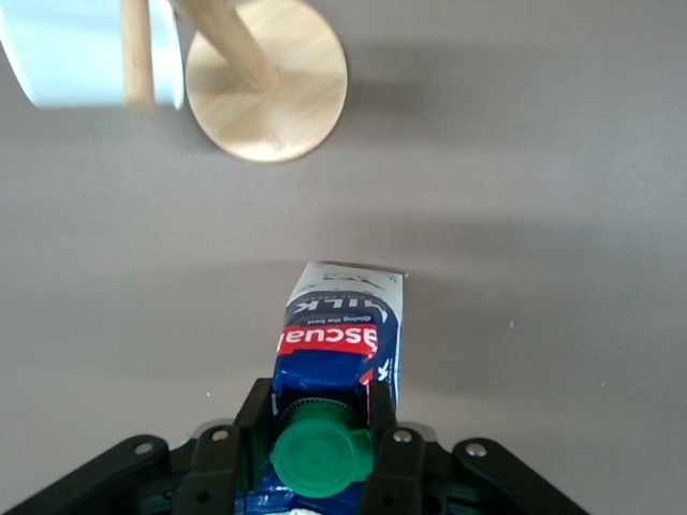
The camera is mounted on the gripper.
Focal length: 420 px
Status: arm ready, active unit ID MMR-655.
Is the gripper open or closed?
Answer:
The gripper is open, with its two fingers spread apart.
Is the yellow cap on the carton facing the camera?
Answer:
The cap is green, not yellow, and it faces the camera.
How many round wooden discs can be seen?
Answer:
There is one round wooden disc.
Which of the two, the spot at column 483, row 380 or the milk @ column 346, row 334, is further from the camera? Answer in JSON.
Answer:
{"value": "spot at column 483, row 380"}
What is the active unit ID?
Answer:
The active unit ID is MMR-655.
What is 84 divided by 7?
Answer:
84 divided by 7 is 12.
